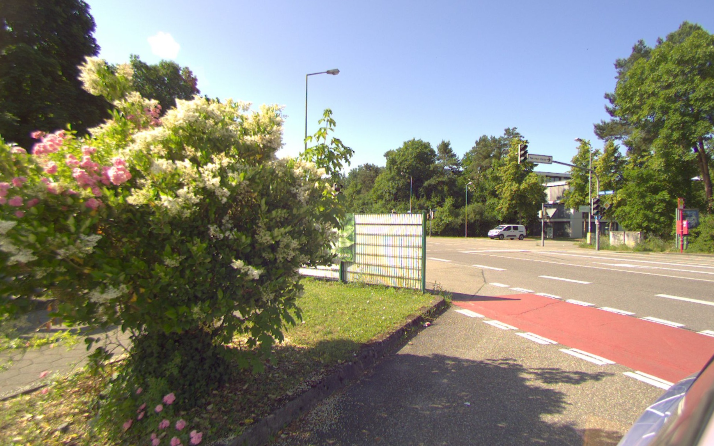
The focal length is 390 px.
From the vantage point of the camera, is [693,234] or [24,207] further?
[693,234]

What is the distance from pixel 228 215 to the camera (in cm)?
282

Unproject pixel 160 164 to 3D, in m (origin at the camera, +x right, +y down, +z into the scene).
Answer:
(-1.04, -0.30, 2.03)

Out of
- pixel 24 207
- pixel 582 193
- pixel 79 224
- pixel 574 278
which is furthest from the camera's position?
pixel 582 193

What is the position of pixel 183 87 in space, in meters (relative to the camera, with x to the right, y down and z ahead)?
(-1.04, -0.78, 2.28)

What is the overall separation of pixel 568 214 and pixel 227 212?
2959 inches

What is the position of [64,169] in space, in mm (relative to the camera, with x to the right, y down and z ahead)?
(-1561, -278, 2027)

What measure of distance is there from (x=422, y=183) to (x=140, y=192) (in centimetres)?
6385

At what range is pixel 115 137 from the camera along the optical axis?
6.93ft

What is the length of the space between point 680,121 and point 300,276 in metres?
29.5

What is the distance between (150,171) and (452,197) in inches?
2395

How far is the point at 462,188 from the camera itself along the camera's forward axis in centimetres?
6699

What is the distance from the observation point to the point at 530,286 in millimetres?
8565

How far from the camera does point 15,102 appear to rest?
11488 millimetres

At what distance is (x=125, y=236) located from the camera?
2.15 metres

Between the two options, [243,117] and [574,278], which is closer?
[243,117]

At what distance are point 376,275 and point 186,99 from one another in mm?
6088

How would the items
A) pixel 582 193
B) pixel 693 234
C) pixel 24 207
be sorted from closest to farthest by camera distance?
pixel 24 207 < pixel 693 234 < pixel 582 193

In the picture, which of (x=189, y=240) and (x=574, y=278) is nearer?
(x=189, y=240)

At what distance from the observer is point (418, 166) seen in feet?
208

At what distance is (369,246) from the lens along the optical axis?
807 cm

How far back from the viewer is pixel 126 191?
7.61 feet

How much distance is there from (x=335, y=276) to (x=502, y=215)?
5179 centimetres
